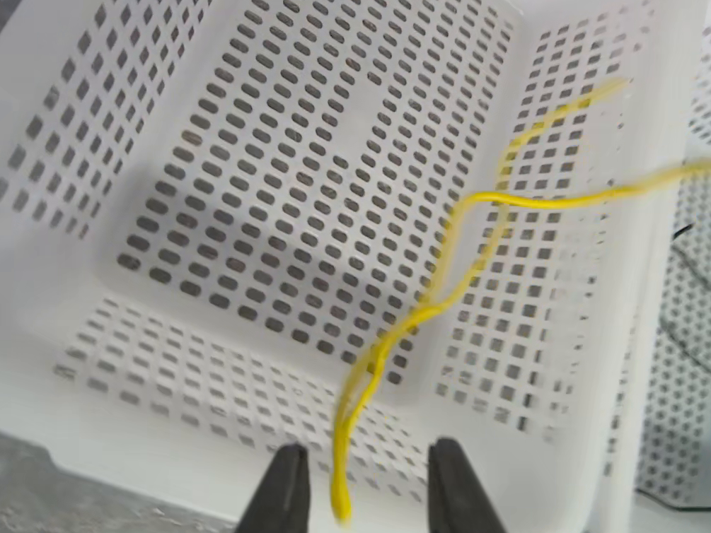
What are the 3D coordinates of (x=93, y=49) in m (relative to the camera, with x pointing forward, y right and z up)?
(0.160, -0.092, 0.072)

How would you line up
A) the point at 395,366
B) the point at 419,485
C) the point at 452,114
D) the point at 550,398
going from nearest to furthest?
the point at 419,485 → the point at 550,398 → the point at 395,366 → the point at 452,114

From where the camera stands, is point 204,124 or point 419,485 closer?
point 419,485

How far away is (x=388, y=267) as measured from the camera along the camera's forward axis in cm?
29.0

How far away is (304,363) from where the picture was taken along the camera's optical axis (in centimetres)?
26.7

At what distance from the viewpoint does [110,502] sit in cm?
24.2

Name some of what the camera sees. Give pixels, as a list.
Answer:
- yellow cable (451, 254)

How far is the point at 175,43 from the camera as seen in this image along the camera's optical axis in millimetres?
220

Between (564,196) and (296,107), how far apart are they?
160 millimetres

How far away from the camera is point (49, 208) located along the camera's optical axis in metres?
0.179

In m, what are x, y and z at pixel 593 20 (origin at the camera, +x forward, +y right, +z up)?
(0.294, 0.156, 0.151)

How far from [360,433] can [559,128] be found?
0.667 feet

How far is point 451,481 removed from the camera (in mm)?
85

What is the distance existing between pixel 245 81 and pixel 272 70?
1.7 centimetres

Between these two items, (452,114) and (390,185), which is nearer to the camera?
(390,185)

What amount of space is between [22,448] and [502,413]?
0.227m

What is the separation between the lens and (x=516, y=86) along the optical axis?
325 mm

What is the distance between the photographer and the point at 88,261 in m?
0.225
